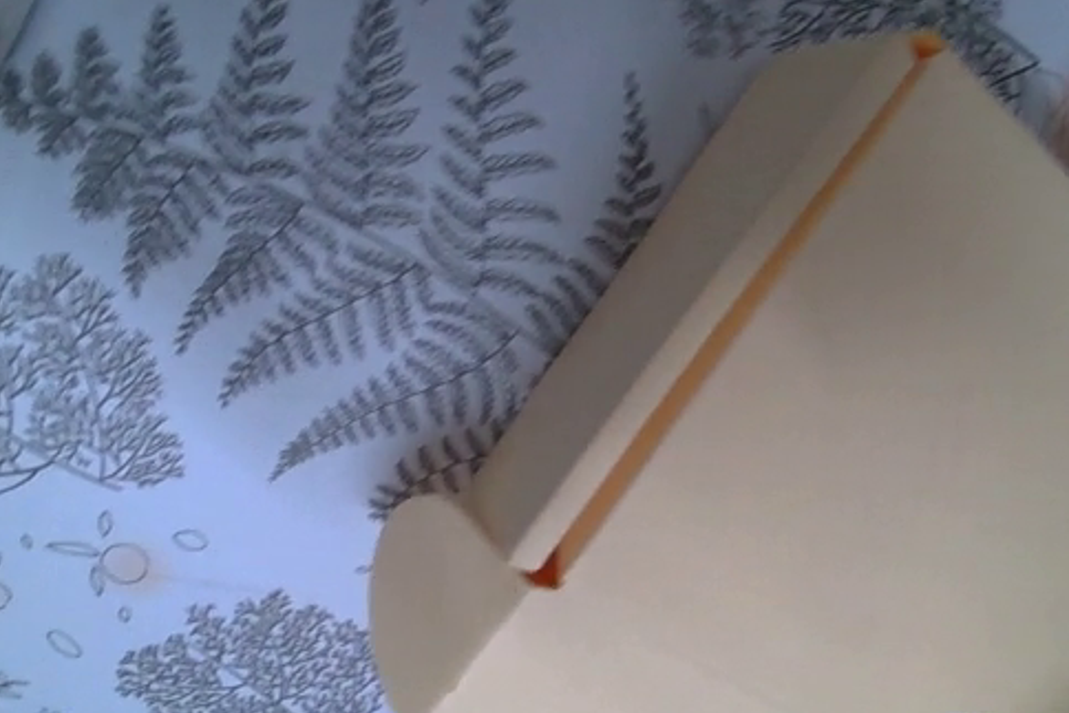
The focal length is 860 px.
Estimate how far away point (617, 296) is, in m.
0.164
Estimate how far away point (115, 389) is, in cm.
16.0
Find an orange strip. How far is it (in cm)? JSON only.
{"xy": [926, 47], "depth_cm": 12.4}
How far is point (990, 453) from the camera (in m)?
0.153
